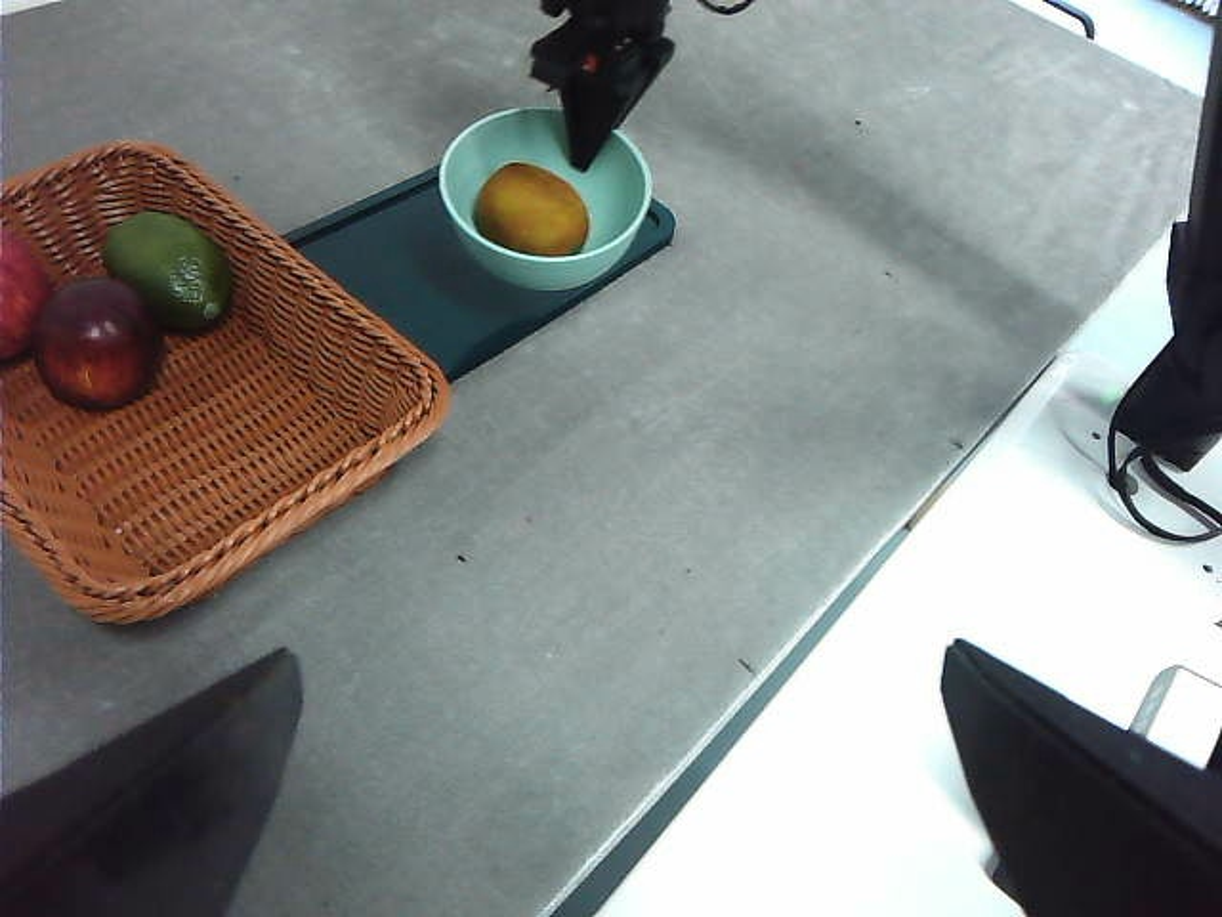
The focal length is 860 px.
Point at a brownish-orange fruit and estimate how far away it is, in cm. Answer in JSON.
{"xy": [531, 209], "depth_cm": 54.8}
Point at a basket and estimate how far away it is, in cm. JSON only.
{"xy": [172, 373], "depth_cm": 49.0}
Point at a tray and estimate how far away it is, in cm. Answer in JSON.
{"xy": [411, 277], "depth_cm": 57.4}
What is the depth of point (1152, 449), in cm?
56.4
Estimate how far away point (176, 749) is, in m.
0.093
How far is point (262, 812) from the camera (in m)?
0.112
